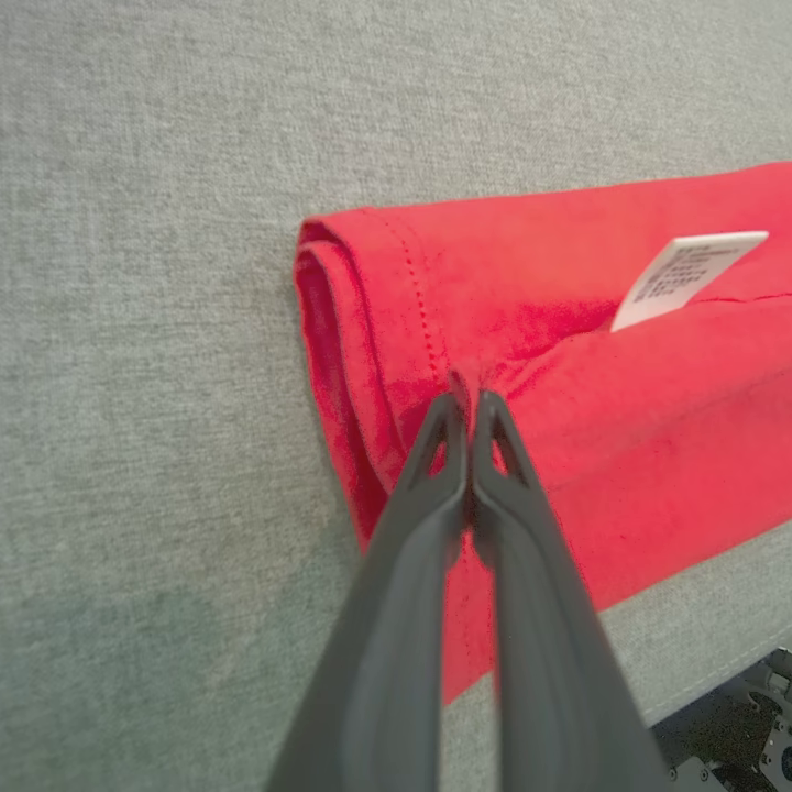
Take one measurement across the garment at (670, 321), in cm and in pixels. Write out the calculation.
Physical span ≈ 13.0 cm
Edge pixels: (650, 182), (705, 558)
Span in the image = sqrt((705 - 650)^2 + (558 - 182)^2) = 380 px
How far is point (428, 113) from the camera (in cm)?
16.1
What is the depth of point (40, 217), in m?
0.11
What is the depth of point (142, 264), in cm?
11.6
